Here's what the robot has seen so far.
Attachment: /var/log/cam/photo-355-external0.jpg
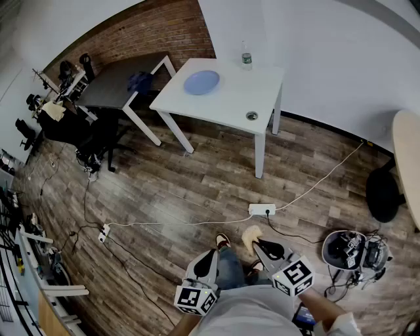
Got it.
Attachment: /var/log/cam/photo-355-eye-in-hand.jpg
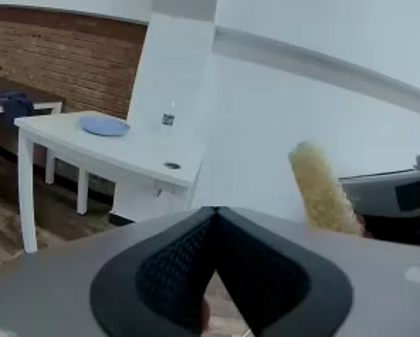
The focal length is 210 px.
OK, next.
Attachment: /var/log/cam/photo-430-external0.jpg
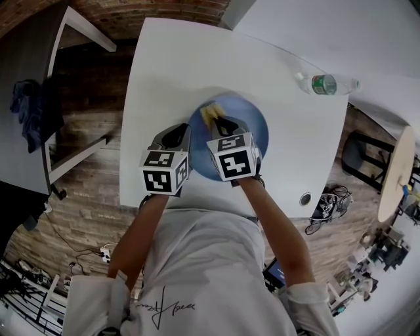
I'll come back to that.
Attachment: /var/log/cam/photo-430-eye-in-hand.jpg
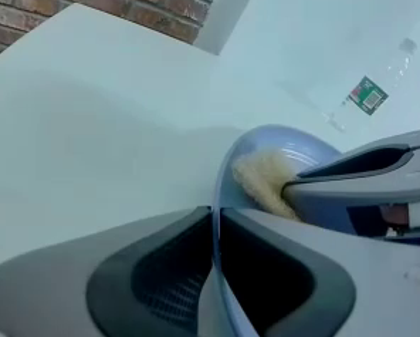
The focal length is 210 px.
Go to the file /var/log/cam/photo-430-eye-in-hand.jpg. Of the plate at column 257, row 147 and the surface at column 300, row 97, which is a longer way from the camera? The surface at column 300, row 97
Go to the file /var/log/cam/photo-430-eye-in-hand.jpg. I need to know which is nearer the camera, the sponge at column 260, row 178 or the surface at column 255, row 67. The sponge at column 260, row 178
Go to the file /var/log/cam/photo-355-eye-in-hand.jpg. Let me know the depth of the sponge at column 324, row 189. 0.14 meters
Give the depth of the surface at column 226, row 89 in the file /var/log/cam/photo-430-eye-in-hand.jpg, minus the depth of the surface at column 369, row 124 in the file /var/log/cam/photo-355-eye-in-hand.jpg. -1.11 meters
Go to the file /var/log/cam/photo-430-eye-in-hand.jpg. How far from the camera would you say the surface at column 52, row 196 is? 0.11 meters
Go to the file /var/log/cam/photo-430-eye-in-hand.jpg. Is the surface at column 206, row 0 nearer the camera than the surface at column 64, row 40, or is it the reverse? The surface at column 64, row 40
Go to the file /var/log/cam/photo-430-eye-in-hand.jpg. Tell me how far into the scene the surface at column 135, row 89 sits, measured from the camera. 0.19 meters
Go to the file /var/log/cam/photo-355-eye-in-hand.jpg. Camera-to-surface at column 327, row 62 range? 1.26 meters
